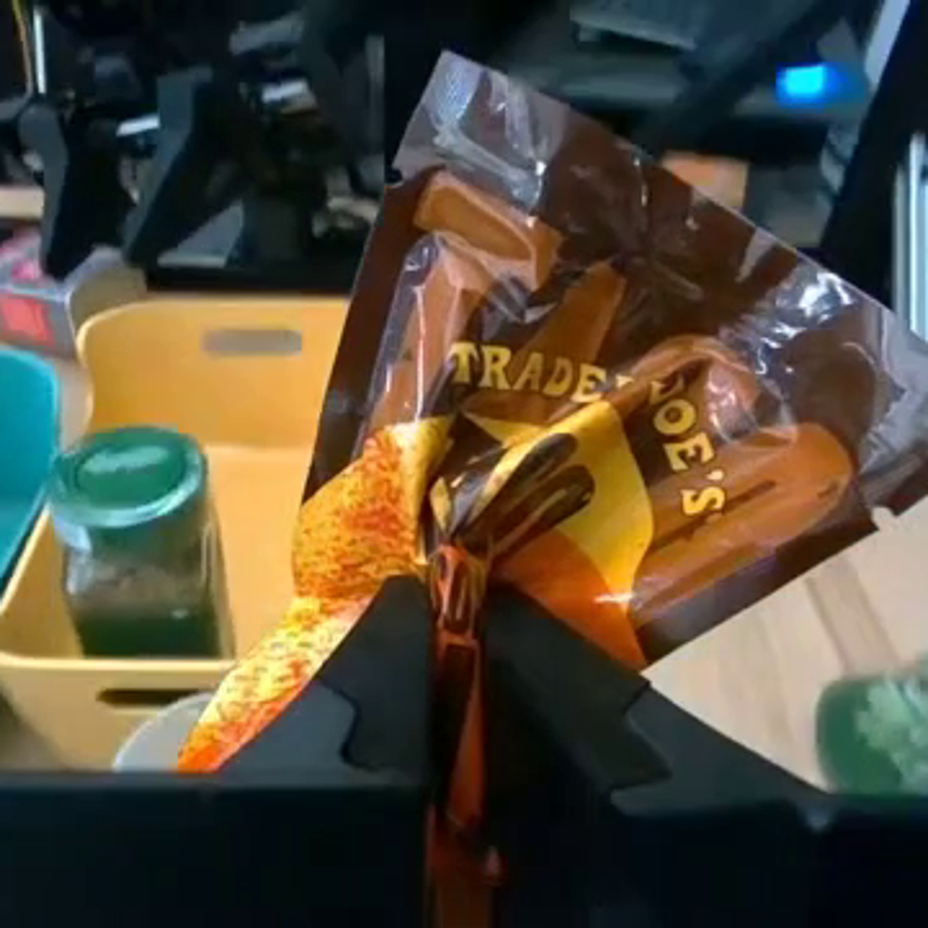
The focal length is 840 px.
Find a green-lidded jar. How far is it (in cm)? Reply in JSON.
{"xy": [127, 498], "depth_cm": 22.7}
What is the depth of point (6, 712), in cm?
30.0
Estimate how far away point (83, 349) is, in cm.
35.8
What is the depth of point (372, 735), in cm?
6.4
